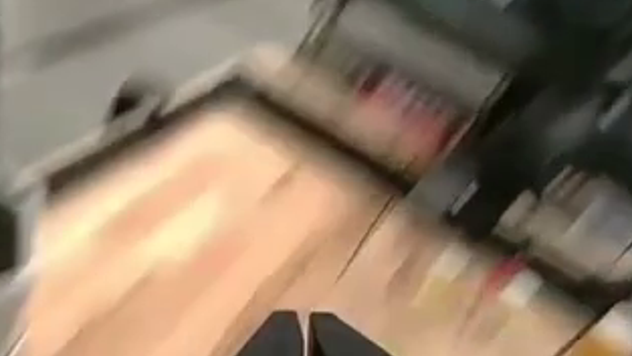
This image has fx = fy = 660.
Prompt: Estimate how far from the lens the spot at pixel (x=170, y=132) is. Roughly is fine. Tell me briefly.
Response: 0.67 metres from the camera.

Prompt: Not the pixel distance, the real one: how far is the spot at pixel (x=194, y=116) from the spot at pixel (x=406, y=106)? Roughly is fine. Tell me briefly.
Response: Roughly 0.28 metres.

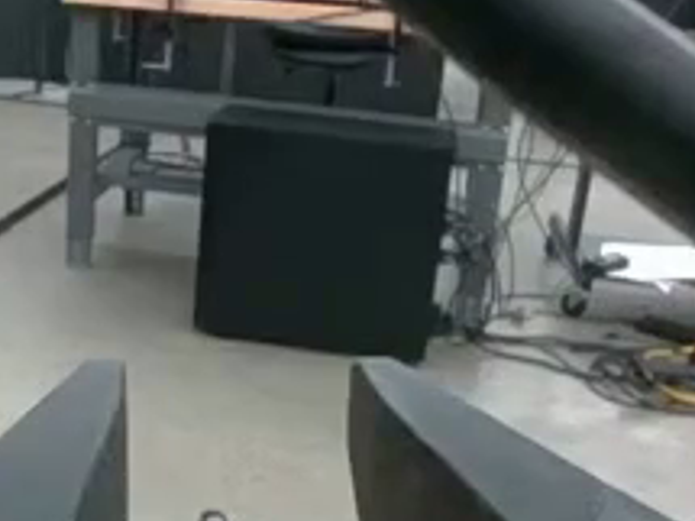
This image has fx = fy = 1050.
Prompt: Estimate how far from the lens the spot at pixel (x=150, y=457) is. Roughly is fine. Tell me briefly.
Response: 2.03 metres from the camera.

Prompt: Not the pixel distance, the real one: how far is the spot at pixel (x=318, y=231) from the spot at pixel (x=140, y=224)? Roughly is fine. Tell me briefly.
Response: Roughly 1.04 metres.

